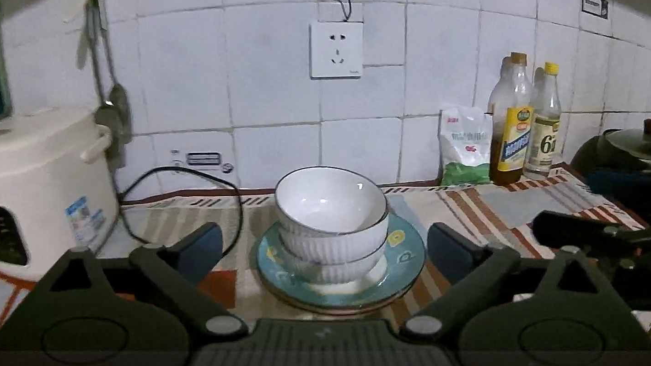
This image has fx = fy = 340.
from the camera's view, the striped cloth at (491, 214) is, relative to the white bowl at (311, 271), on the right.
toward the socket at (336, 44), the camera-relative depth direction for the white bowl at (311, 271): farther
from the camera's view, the striped cloth at (491, 214) is, relative to the socket, on the right.
